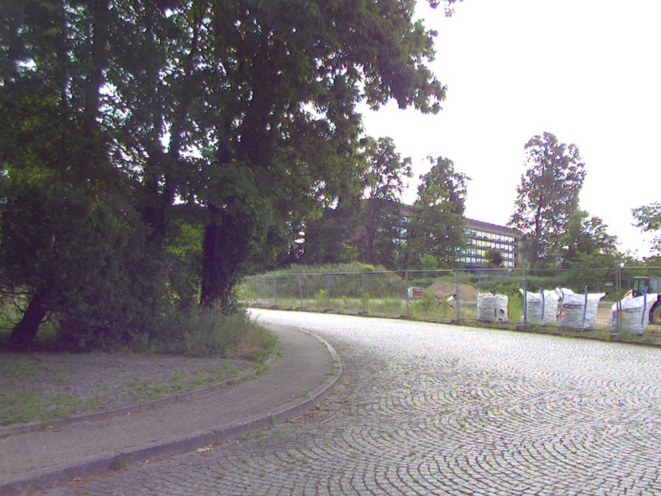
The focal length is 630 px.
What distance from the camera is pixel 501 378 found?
10219 millimetres

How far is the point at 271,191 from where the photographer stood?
53.6 feet

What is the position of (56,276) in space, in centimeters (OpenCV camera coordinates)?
(-531, 54, 1184)

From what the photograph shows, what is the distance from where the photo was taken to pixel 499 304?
24.1 meters

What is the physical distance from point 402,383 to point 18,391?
220 inches

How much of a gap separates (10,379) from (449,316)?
1867 centimetres

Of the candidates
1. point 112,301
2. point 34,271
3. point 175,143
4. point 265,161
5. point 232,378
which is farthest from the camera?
point 265,161

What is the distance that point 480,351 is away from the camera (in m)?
13.6

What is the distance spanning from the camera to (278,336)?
1621cm

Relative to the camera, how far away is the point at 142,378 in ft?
28.0

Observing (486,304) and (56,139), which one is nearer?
(56,139)

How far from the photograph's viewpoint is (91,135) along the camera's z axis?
12.2 metres

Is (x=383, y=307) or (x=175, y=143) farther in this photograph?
(x=383, y=307)

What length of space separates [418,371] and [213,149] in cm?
1319

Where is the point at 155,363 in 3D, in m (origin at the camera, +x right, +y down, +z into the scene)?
(-2.91, 1.83, 10.14)

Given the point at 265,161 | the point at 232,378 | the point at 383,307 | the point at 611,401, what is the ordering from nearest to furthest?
the point at 611,401 < the point at 232,378 < the point at 265,161 < the point at 383,307

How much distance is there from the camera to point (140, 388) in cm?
805

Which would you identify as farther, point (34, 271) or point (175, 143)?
point (175, 143)

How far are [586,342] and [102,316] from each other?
11.6m

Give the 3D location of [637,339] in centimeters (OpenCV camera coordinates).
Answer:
(830, 242, 1735)

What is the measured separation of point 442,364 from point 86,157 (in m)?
7.85

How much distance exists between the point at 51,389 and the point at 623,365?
32.2 ft

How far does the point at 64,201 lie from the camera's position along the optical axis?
37.6 feet
